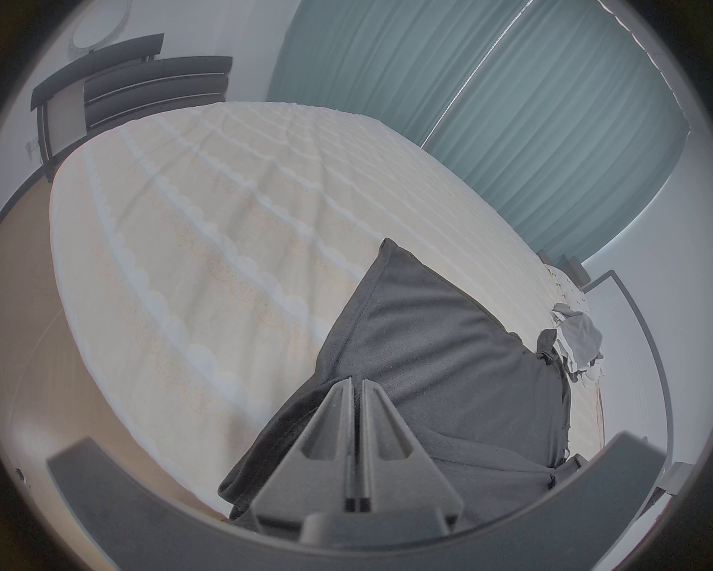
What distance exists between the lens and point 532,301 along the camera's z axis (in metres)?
0.448

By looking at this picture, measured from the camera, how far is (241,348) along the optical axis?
0.118m

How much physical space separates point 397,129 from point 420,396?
1697 mm

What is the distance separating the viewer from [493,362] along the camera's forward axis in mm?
215

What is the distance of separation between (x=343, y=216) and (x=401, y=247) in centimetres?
9.0

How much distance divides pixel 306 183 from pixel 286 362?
0.772ft

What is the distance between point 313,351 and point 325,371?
0.060 feet

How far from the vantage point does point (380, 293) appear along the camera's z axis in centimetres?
19.5

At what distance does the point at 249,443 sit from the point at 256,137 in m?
0.433

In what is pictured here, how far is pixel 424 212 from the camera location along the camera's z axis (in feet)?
1.241

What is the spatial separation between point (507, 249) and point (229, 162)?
825 mm

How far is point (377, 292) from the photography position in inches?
7.65

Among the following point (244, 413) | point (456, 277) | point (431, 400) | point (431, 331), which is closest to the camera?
point (244, 413)

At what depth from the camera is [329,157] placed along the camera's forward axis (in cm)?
33.4

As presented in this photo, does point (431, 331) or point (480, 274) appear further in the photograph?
point (480, 274)

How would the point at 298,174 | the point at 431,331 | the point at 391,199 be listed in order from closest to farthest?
the point at 431,331, the point at 298,174, the point at 391,199

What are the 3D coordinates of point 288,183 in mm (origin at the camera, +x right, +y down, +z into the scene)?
(-91, -139, 235)

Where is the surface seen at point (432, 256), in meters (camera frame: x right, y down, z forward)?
(0.121, -0.046, 0.291)

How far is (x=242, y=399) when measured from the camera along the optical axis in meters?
0.102

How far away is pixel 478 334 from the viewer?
0.753ft

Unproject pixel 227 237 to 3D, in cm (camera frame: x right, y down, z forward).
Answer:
(-11.8, -4.4, 15.5)

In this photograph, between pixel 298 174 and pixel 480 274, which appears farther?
pixel 480 274

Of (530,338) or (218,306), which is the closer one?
(218,306)
